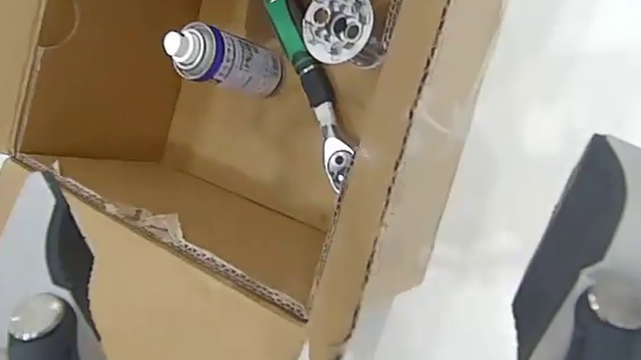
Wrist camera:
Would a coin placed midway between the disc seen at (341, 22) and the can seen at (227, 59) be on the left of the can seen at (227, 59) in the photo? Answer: no
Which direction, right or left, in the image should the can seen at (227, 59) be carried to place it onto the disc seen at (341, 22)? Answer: right
